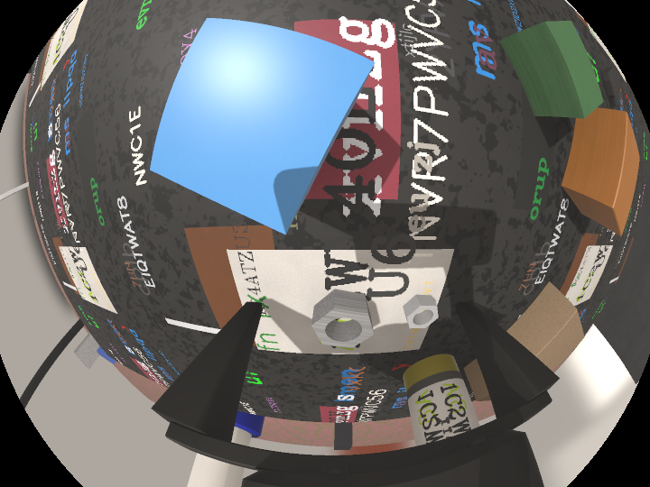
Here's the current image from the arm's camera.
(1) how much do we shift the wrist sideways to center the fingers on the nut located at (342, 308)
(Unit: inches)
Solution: left by 0.5
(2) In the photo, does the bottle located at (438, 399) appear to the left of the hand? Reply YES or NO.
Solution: NO
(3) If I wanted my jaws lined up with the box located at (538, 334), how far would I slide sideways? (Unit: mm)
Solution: right by 129
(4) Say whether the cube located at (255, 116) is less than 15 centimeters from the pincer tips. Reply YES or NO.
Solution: YES
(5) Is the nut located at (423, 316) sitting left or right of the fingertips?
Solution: right
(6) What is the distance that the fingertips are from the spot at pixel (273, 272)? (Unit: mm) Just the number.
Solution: 47
